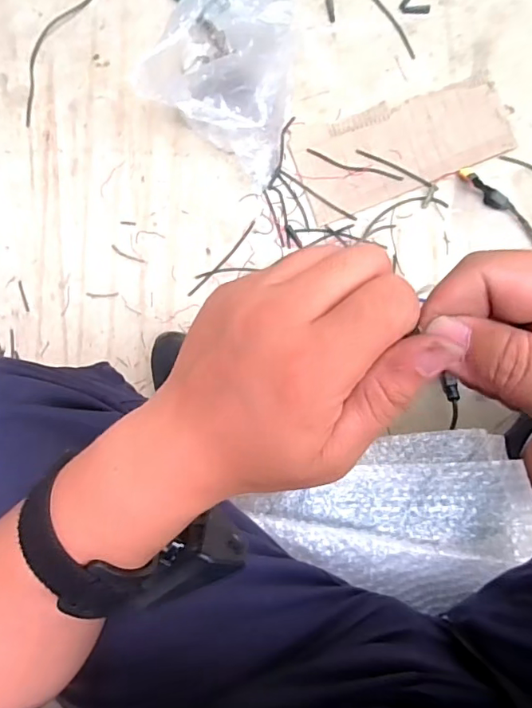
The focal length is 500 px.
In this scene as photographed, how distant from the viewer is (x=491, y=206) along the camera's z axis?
735mm

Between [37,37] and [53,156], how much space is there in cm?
20.1

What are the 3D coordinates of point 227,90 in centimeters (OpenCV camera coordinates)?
(-5.2, -35.3, 67.8)

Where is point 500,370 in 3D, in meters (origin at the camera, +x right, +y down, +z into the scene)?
(0.075, 0.006, 0.164)

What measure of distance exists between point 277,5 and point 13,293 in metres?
0.572

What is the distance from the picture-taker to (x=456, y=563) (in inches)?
18.92

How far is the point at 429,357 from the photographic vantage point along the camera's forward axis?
6.49 inches

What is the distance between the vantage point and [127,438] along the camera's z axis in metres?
0.204

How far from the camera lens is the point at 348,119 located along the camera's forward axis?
30.18 inches

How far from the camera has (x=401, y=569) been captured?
0.478 metres

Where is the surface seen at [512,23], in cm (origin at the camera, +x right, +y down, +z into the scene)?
(35.5, -47.8, 75.5)

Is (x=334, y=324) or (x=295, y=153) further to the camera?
(x=295, y=153)

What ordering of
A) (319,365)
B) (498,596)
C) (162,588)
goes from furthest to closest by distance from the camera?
(498,596)
(162,588)
(319,365)

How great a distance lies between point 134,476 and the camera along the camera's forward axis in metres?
0.198

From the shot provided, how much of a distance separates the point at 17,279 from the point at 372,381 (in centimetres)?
78.1

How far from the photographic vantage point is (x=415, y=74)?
758 mm

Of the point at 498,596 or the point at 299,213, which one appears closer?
the point at 498,596

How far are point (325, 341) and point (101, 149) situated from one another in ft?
2.534

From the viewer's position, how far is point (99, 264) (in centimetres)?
79.0

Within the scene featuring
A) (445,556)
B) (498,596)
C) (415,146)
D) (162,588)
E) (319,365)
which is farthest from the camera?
(415,146)

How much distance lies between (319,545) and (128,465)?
326mm

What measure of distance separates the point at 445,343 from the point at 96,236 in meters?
0.736

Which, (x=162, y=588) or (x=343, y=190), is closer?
(x=162, y=588)
